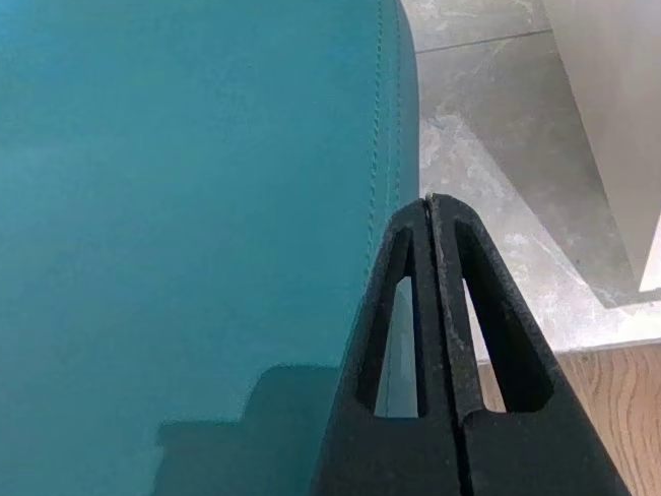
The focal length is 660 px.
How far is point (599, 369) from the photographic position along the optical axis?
0.766 m

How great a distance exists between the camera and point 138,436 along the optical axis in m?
0.190

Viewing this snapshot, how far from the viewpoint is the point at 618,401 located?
73.6cm

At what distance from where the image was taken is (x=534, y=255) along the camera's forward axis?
84.6 centimetres

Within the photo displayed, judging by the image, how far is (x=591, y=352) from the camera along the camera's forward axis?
78.1cm

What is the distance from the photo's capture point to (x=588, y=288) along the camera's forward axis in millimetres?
821
